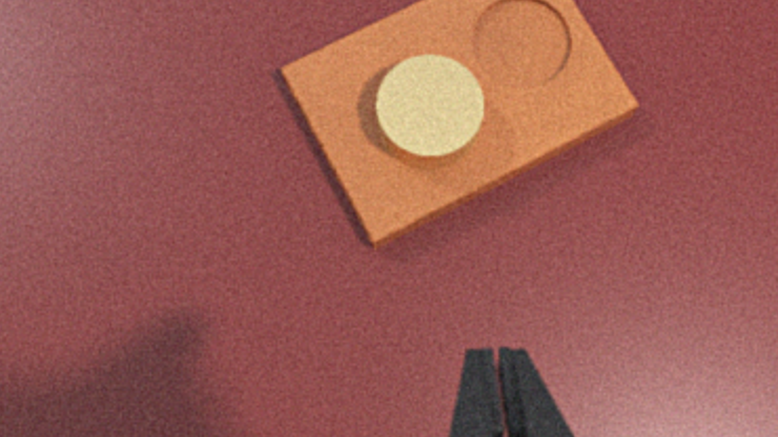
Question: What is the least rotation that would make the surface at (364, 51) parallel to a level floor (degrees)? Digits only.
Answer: 0

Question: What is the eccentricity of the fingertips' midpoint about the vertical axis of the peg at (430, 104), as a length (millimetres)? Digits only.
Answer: 90

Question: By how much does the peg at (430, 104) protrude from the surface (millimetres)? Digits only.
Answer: 15

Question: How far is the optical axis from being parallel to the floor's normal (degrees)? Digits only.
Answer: 14

